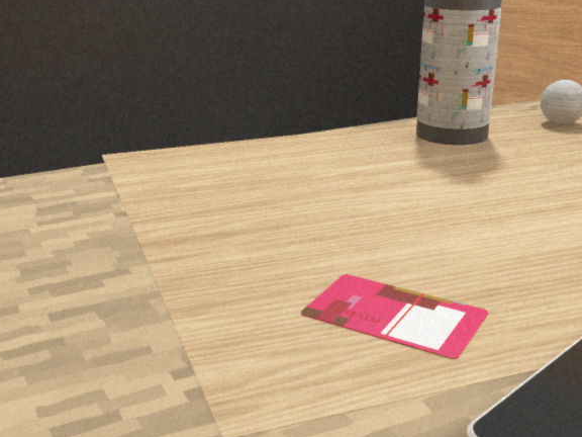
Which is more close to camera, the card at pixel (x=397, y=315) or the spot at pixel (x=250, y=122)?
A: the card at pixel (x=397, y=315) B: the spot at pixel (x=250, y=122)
A
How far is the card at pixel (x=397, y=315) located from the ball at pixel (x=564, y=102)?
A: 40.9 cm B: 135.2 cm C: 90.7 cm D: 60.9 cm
A
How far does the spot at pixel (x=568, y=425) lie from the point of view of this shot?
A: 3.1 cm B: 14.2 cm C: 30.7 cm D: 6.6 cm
C
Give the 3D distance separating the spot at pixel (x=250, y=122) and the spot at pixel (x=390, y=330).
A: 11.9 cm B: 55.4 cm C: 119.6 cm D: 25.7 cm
B
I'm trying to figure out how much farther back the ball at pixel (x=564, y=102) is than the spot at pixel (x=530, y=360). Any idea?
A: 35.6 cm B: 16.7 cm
A
